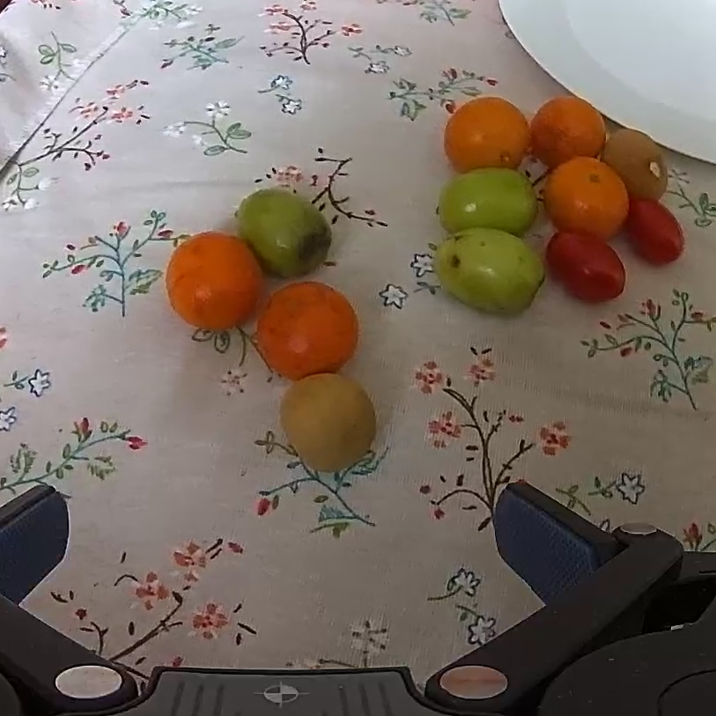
Q1. On the screen, which way vertically is the green fruit at [490, 269] from the kiwi at [631, 151]? Up or down?
A1. down

Q2. Toward the white plate at [685, 51]: must the green fruit at [490, 269] shift left or right in the frame?
A2. right

Q3. I need to know whether the green fruit at [490, 269] is too wide for fingers that open to 0.07 metres. Is it? (Y/N)
A3. N

Q4. Which direction, right or left, gets the kiwi at [631, 151] over to the green fruit at [490, 269]?
A4. left

Q5. The green fruit at [490, 269] won't move. To reach it, does the white plate at [685, 51] go up or down in the image?
A5. down

